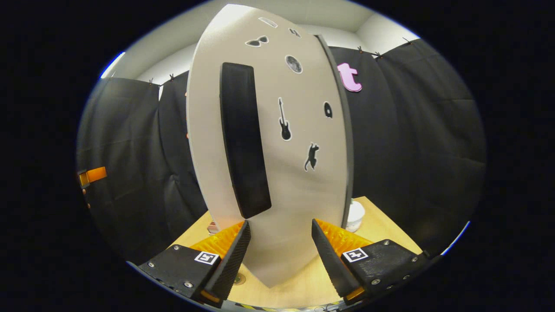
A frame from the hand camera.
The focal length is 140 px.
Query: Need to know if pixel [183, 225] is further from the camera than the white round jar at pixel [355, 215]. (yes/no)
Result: yes
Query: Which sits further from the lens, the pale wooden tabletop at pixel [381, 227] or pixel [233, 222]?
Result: pale wooden tabletop at pixel [381, 227]
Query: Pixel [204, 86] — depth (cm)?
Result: 8.4
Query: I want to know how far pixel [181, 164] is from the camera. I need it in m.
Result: 0.502
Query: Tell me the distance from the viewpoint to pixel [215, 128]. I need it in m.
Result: 0.096
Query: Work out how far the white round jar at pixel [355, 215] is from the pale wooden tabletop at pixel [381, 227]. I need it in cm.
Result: 9.4
